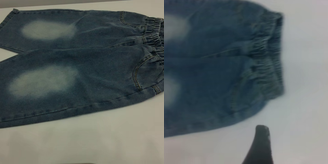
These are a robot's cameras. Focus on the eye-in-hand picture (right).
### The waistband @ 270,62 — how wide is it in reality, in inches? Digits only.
3.0

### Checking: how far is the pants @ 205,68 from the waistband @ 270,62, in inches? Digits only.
6.5

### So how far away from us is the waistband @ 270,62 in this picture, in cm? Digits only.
50.7

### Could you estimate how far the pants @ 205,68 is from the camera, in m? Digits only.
0.536

